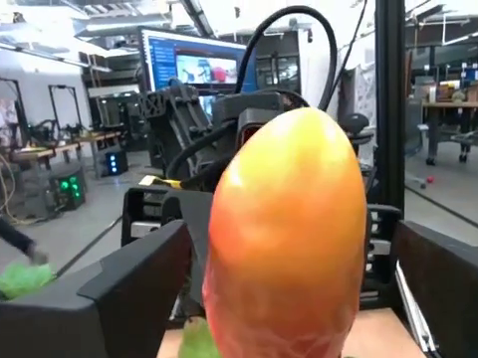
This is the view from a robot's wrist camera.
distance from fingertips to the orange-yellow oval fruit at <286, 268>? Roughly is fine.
0.02m
